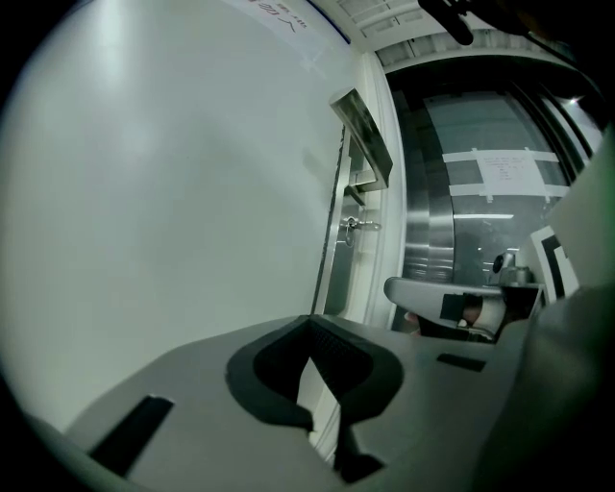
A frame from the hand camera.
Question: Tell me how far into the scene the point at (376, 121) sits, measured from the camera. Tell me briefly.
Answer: From the viewpoint of this photo, the point at (376, 121) is 26.4 centimeters away.

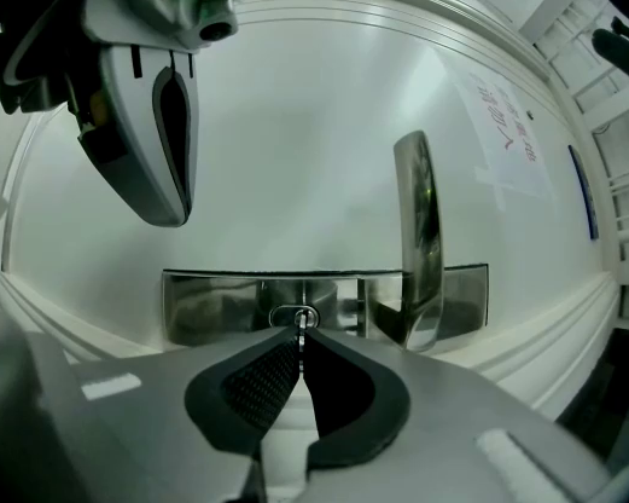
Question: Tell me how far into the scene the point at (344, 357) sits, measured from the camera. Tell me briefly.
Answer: From the viewpoint of this photo, the point at (344, 357) is 7.9 centimeters away.

